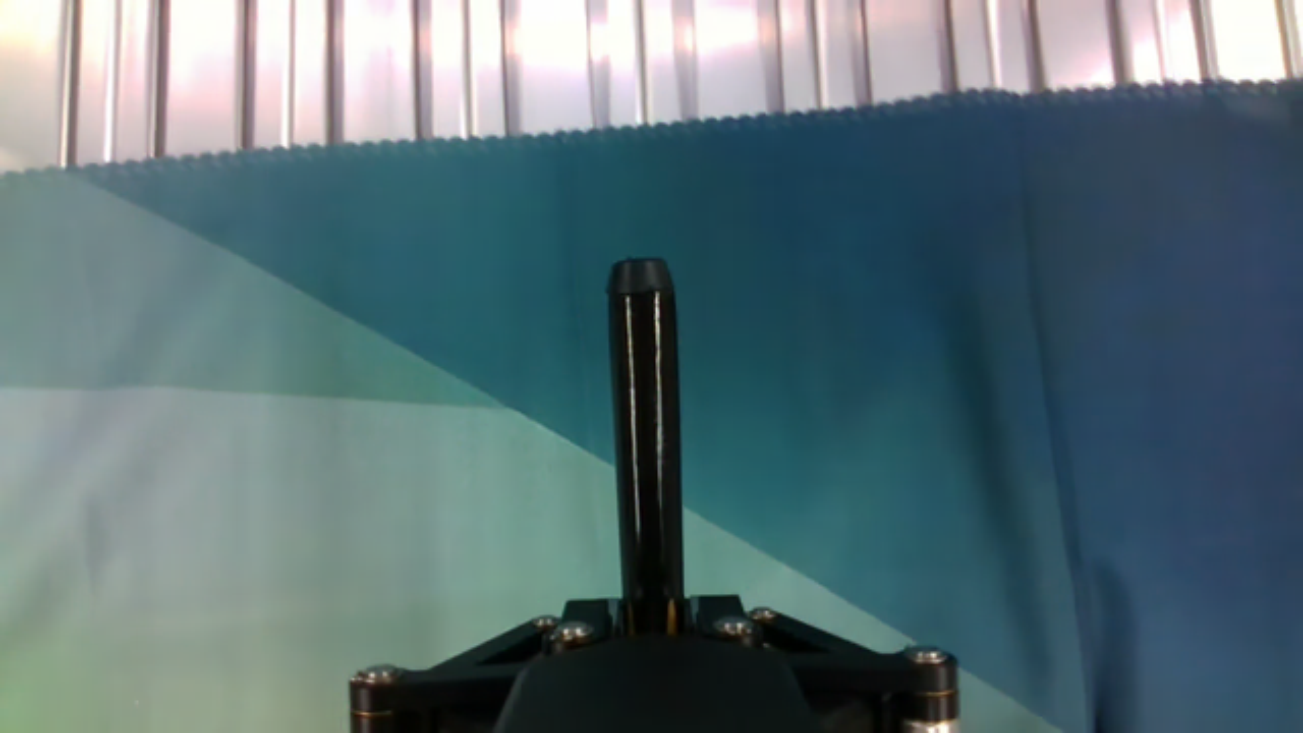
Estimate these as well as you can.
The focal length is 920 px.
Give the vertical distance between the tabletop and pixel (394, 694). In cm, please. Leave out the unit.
26.5
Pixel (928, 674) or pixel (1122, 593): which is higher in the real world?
pixel (928, 674)
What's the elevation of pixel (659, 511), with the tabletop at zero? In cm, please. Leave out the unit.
24.1
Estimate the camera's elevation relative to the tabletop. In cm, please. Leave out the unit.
39.4
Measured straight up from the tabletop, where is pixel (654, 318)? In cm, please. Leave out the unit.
24.7
